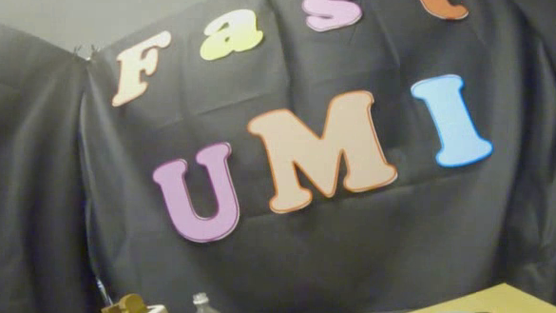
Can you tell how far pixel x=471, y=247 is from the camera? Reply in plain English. 0.653 m from the camera.
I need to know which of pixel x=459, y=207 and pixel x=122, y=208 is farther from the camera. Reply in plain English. Pixel x=122, y=208.
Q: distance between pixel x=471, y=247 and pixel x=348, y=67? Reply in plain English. Approximately 0.698 m.
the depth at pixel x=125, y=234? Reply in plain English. Around 0.959 m.
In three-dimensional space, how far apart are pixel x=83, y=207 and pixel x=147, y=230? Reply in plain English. Around 0.290 m.
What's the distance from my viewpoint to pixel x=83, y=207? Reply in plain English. Around 0.959 m.
